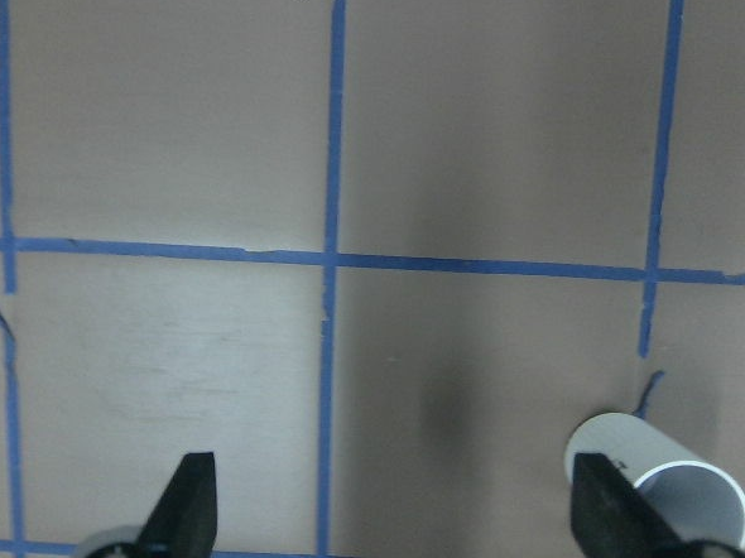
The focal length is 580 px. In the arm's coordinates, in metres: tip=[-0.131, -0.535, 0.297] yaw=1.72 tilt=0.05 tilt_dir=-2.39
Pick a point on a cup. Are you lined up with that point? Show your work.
Cup: pixel (698, 500)
Going straight down, the gripper lands at: (372, 306)
Error right in the picture: about 0.235 m
Error up in the picture: about -0.136 m
Picture right, in the arm's axes = (cos(yaw), sin(yaw)) = (cos(1.72), sin(1.72)) = (-0.149, 0.989)
Picture up, in the arm's axes = (-sin(yaw), cos(yaw)) = (-0.989, -0.149)
Move = error right * picture right + error up * picture up = 0.235 * (-0.149, 0.989) + (-0.136) * (-0.989, -0.149) = (0.099, 0.253) m
Target = tip + move = (-0.131, -0.535) + (0.099, 0.253) = (-0.032, -0.282) m
Distance to move = sqrt(0.099^2 + 0.253^2) = 0.272 m
Lined up (within 0.02 m)? 0.272 >= 0.02, so no
